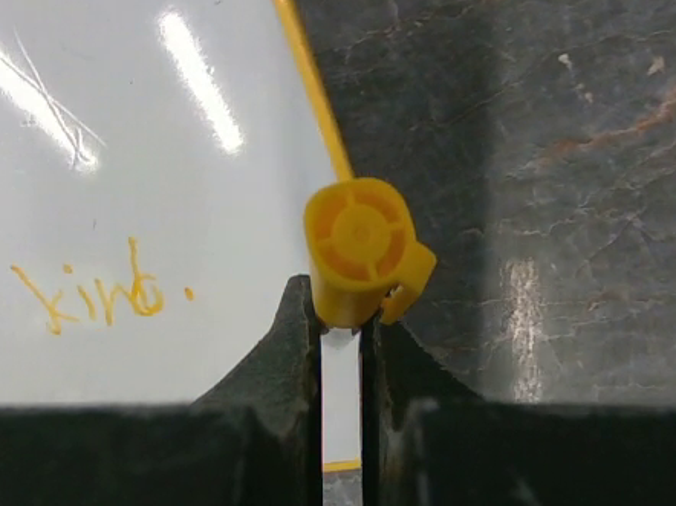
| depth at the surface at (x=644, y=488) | 3.5cm |
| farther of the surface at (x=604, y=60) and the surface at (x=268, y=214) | the surface at (x=604, y=60) |
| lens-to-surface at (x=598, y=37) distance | 31.9cm |
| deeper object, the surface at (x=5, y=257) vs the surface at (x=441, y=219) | the surface at (x=441, y=219) |
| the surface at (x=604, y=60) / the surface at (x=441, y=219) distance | 12.6cm |
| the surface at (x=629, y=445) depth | 3.6cm |
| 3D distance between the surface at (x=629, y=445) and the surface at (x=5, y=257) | 28.3cm |
